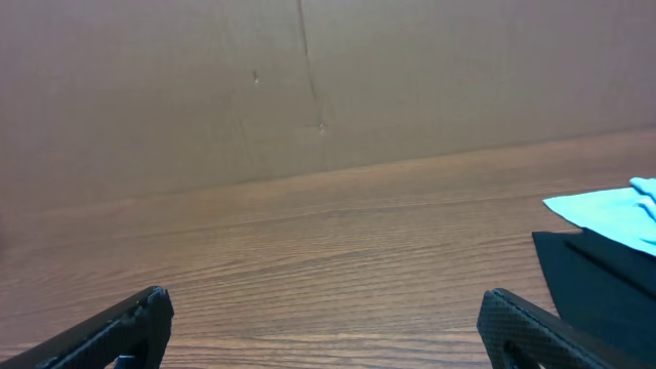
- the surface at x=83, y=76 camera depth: 63 cm
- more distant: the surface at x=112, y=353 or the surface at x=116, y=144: the surface at x=116, y=144
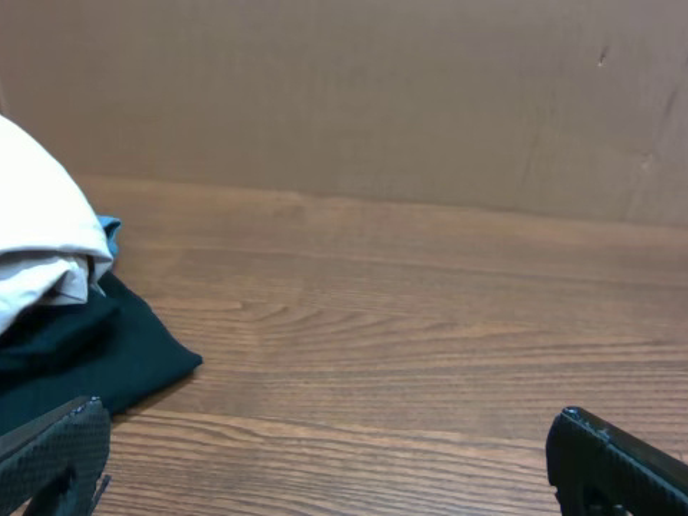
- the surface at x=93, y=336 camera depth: 28 cm
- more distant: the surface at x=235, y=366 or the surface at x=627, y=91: the surface at x=627, y=91
